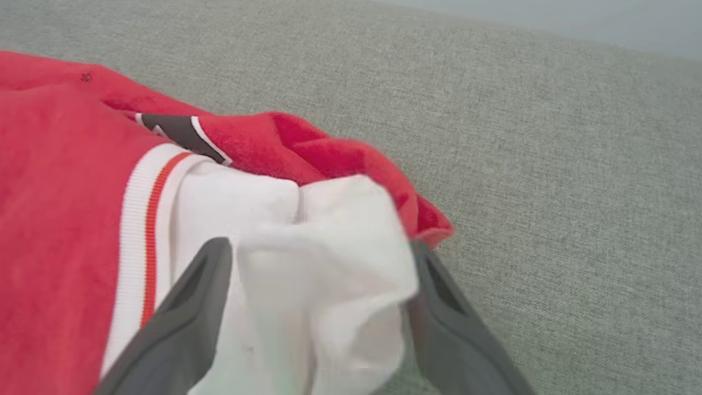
In this image, the depth of the spot at pixel (11, 32) is roughly 11in.
Of the two, the spot at pixel (98, 265) and the spot at pixel (532, 44), the one nearest the camera is the spot at pixel (98, 265).
The distance between the lens and the spot at pixel (662, 224) is 8in.
A straight line from the spot at pixel (278, 34) to the spot at pixel (662, 224) would be 9in long.
The distance from the spot at pixel (532, 44) to the spot at pixel (98, 265) is 10in.
Measured in 3D, the distance from the spot at pixel (11, 32) to the spot at pixel (111, 307) is 10in.
